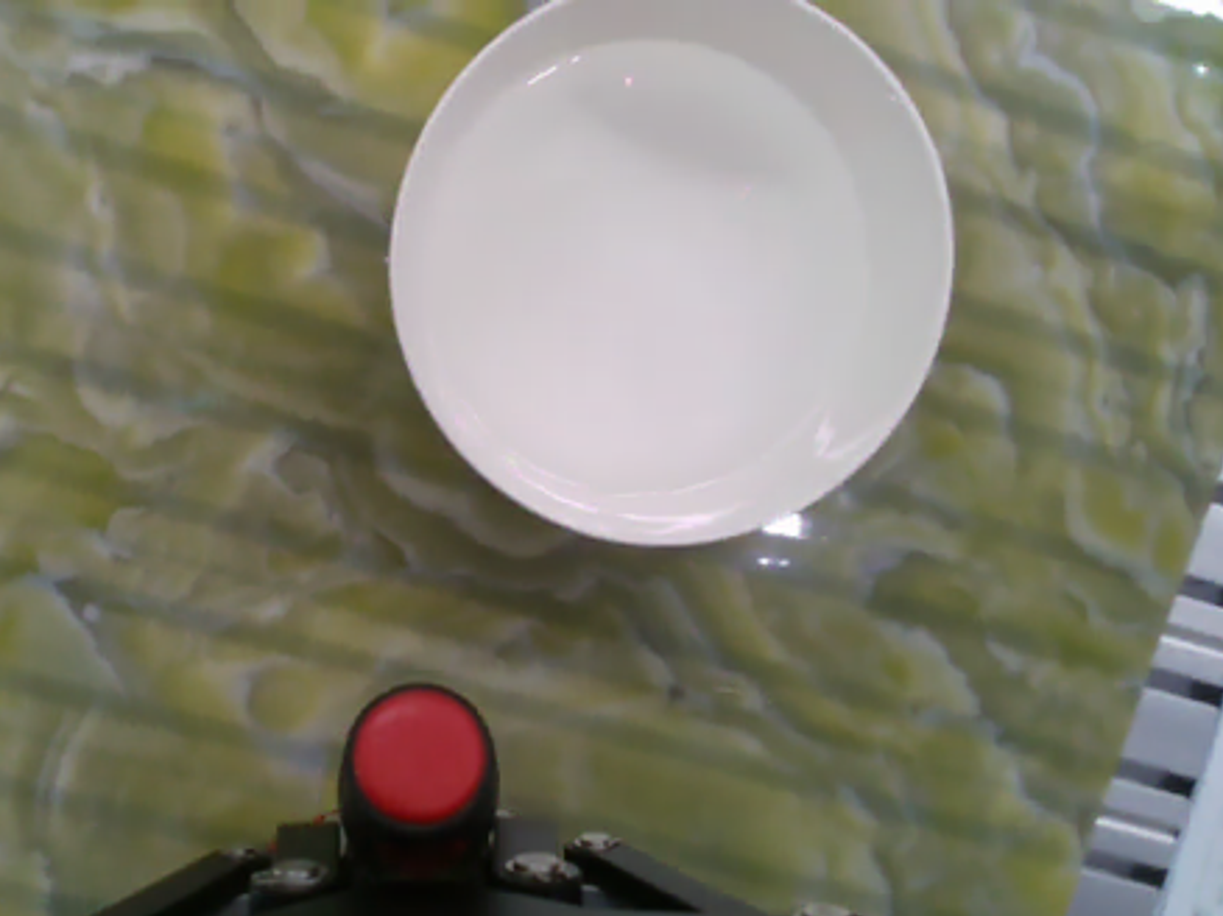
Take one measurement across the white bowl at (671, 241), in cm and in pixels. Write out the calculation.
True size ≈ 18.2 cm
Edge pixels: (392, 272), (950, 272)
Size in pixels = 950 − 392 = 558 px
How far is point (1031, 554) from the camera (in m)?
0.511
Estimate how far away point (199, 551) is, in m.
0.479
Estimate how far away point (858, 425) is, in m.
0.424
